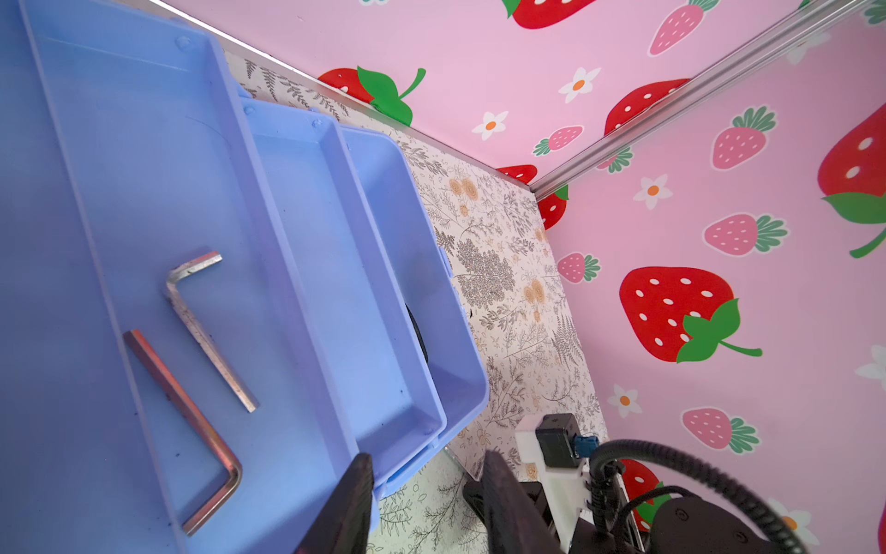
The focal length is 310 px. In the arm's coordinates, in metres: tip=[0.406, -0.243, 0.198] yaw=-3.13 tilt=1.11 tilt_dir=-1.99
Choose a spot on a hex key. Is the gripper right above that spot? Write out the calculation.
Hex key: pixel (207, 260)
Going straight down, the gripper lands at: (314, 468)
Error right in the image ≈ -0.068 m
Error up in the image ≈ 0.082 m
Image right, in the arm's axes = (cos(yaw), sin(yaw)) = (cos(-3.13), sin(-3.13)) = (-1.000, -0.012)
Image up, in the arm's axes = (-sin(yaw), cos(yaw)) = (0.012, -1.000)
Move = error right * image right + error up * image up = -0.068 * (-1.000, -0.012) + 0.082 * (0.012, -1.000) = (0.069, -0.081) m
Goal = tip + move = (0.406, -0.243) + (0.069, -0.081) = (0.475, -0.324) m
Length of the move = sqrt(0.069^2 + (-0.081)^2) = 0.106 m
Lined up (within 0.02 m)? 0.106 >= 0.02, so no
